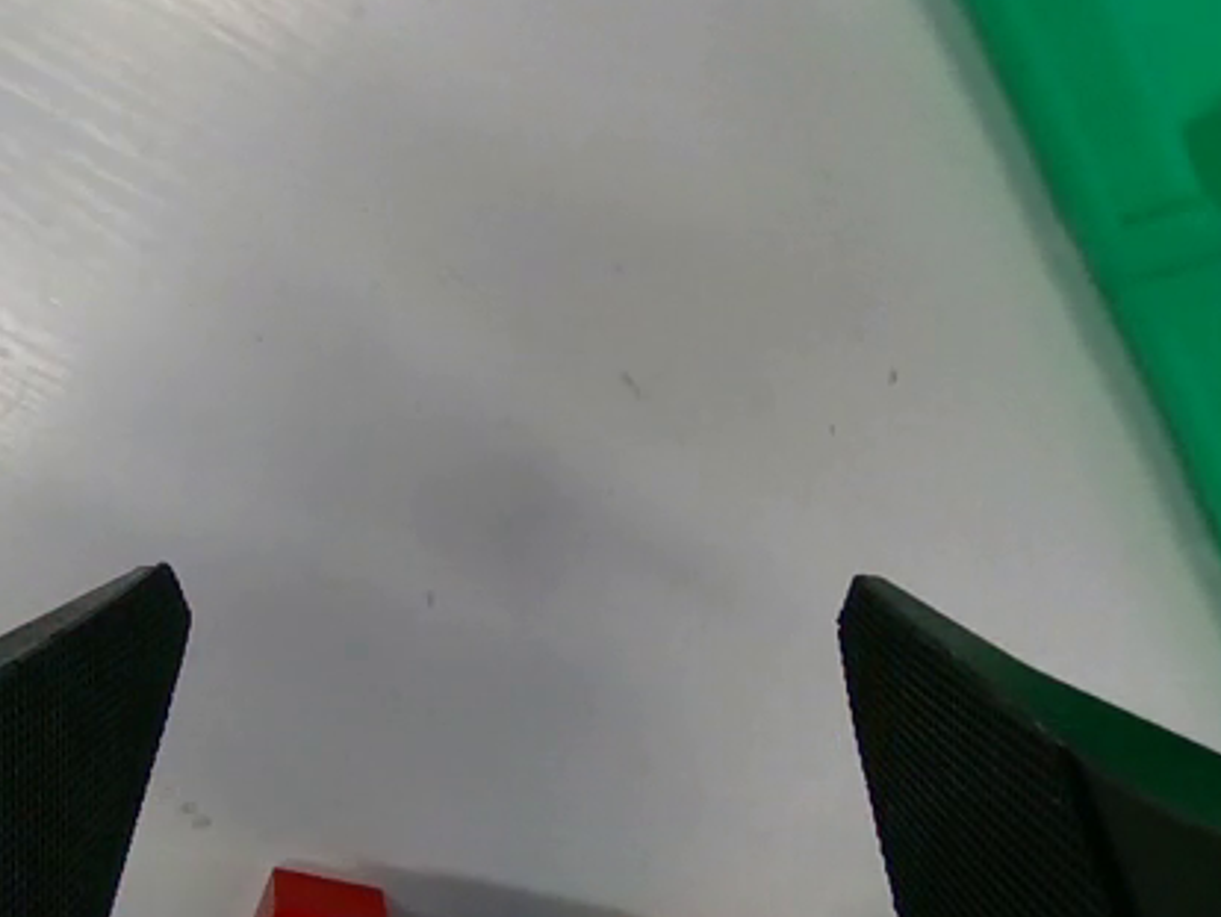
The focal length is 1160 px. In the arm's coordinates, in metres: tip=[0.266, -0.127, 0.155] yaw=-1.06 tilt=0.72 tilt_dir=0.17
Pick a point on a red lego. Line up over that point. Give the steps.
Red lego: pixel (299, 912)
Where the gripper would land: (364, 407)
Gap right in the picture ≈ -0.021 m
Gap up in the picture ≈ -0.130 m
Picture right, in the arm's axes = (cos(yaw), sin(yaw)) = (cos(-1.06), sin(-1.06)) = (0.489, -0.872)
Picture up, in the arm's axes = (-sin(yaw), cos(yaw)) = (0.872, 0.489)
Move = gap right × picture right + gap up × picture up = -0.021 × (0.489, -0.872) + (-0.130) × (0.872, 0.489) = (-0.124, -0.045) m
Target = tip + move = (0.266, -0.127) + (-0.124, -0.045) = (0.142, -0.172) m
Length of the move = √((-0.124)² + (-0.045)²) = 0.132 m
Lined up before moving (within 0.02 m)? 0.132 ≥ 0.02, so no
